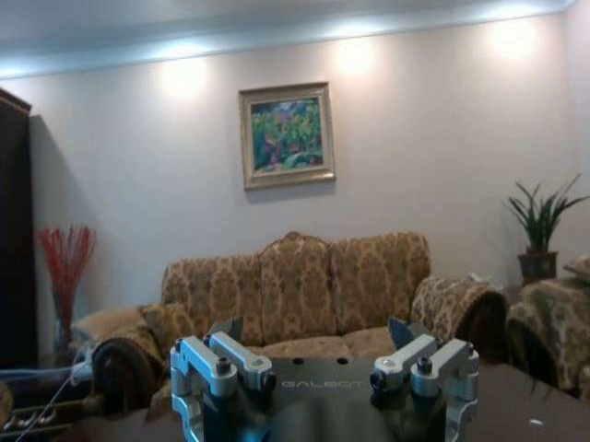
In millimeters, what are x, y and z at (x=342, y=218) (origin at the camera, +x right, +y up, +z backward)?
(376, 39, -2515)

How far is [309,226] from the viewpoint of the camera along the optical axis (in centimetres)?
250.8

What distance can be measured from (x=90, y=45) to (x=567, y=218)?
4.227m

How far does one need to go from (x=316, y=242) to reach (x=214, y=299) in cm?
81.2

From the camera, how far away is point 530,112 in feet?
8.516

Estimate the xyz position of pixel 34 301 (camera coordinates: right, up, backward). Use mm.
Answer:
(-2109, -465, -2378)

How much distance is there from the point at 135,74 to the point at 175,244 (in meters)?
1.174

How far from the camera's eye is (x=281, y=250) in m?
2.250

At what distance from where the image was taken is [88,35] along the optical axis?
99.21 inches

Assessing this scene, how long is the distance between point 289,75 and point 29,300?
8.194 ft

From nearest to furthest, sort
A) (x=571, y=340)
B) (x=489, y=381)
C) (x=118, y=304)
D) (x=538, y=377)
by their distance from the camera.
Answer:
(x=489, y=381) → (x=571, y=340) → (x=538, y=377) → (x=118, y=304)

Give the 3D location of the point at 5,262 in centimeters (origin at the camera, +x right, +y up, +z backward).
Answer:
(-213.7, -21.2, -217.9)

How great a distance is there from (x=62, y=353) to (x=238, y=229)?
4.609 ft

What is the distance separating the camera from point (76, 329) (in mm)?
1983

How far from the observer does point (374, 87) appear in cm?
259.4

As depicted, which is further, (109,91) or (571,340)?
(109,91)

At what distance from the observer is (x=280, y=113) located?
99.92 inches

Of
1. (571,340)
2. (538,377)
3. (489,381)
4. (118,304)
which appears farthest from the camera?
(118,304)

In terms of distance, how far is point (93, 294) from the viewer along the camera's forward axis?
7.933ft

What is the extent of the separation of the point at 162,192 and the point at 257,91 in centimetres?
102.2

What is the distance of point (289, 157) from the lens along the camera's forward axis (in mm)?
2534

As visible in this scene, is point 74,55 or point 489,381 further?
point 74,55

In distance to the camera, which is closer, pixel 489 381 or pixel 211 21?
pixel 489 381
